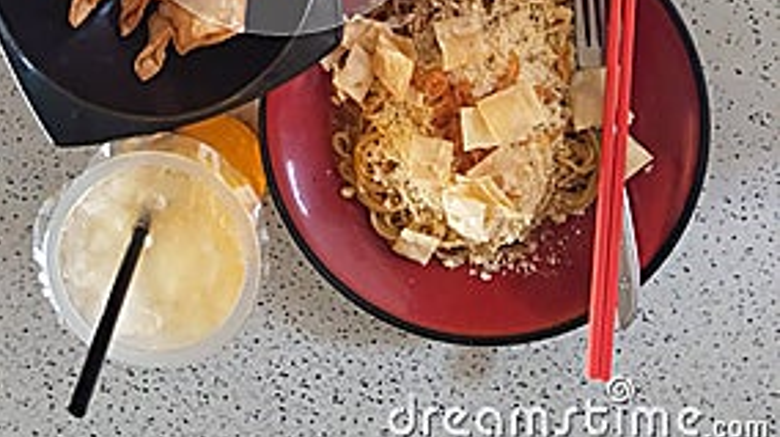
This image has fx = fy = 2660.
The distance between the lens and the red plate at (558, 245) is 1.3m.
